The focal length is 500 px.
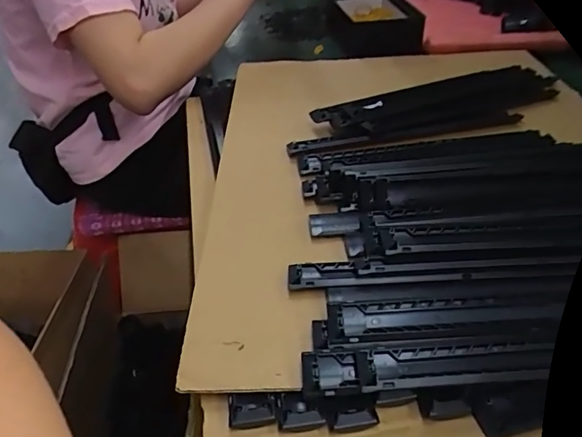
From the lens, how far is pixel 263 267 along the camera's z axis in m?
0.367

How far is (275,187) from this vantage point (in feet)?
1.488

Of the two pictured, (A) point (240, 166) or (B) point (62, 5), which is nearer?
(A) point (240, 166)

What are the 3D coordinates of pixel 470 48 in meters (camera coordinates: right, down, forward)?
(0.243, -0.230, 0.683)

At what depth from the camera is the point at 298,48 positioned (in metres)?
0.815

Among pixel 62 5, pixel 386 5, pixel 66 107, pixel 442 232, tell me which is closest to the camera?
pixel 442 232

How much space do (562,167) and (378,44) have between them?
39.5 cm

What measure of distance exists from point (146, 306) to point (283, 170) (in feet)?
1.704

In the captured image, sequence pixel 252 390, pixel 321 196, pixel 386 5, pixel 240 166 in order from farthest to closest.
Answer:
1. pixel 386 5
2. pixel 240 166
3. pixel 321 196
4. pixel 252 390

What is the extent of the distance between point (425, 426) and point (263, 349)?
3.91 inches

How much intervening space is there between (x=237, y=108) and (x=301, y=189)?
201 mm

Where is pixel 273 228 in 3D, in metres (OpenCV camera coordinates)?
(-0.014, 0.008, 0.404)

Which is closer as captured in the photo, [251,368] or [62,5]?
[251,368]

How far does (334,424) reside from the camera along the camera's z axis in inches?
10.51

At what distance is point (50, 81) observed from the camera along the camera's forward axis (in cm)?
74.9

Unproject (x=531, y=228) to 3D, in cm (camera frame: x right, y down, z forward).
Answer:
(16.8, 0.7, 35.0)

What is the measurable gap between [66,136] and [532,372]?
2.458 ft

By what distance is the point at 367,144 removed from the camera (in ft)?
1.573

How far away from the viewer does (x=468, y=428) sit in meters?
0.269

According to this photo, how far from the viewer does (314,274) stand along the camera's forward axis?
34.1cm

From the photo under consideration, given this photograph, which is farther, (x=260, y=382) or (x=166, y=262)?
(x=166, y=262)

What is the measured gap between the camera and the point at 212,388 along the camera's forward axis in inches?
11.08

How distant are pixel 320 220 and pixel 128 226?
0.545 meters
